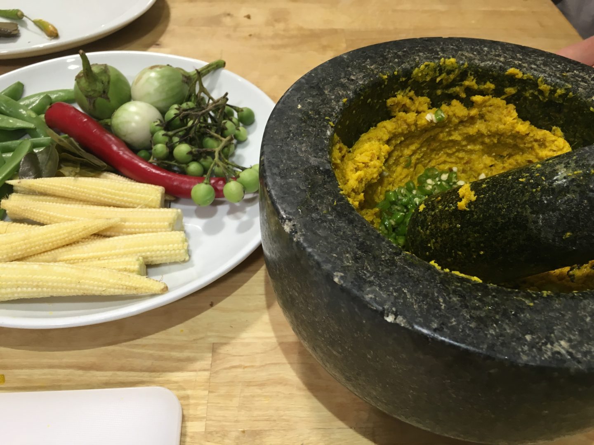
Along its longest axis, the baby corn at (122, 248) measures 8.5 centimetres.
Between the red chili pepper and the baby corn at (122, 248), the one that comes first in depth is the baby corn.
The distance of the red chili pepper at (120, 152) from the baby corn at (122, 248) is about 7.6 centimetres.
The breadth of the red chili pepper is about 1.5 centimetres.
